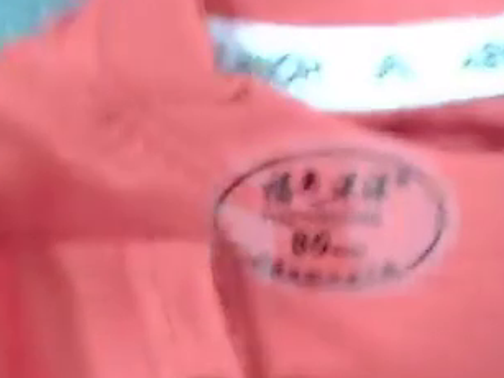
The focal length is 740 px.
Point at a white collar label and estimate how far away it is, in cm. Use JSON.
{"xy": [371, 59], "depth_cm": 12.3}
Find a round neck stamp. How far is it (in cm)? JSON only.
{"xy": [330, 219], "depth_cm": 13.0}
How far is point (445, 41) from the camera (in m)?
0.124
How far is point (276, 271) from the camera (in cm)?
13.3
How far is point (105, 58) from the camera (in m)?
0.119
